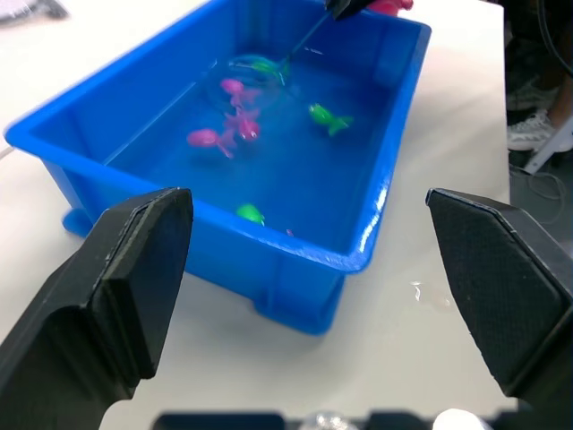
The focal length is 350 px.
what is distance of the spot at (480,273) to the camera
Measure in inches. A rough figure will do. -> 3 in
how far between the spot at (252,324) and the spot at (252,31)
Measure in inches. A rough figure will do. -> 11 in
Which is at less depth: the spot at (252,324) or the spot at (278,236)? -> the spot at (278,236)
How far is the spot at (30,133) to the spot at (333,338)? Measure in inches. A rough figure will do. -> 8 in
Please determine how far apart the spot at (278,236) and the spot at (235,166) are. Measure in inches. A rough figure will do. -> 5 in
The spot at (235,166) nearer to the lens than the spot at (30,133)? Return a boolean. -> false
